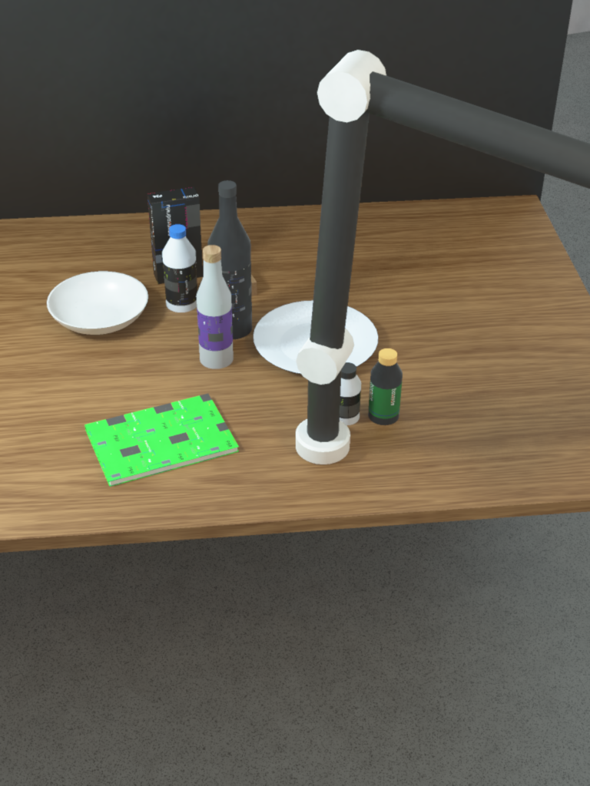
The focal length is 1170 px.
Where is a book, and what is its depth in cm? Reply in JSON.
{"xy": [160, 439], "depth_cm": 191.6}
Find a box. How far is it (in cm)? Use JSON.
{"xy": [169, 216], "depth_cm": 220.1}
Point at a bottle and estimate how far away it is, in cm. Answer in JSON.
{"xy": [349, 394], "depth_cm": 192.3}
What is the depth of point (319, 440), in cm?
187.7
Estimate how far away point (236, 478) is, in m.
1.862
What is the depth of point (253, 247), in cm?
239.6
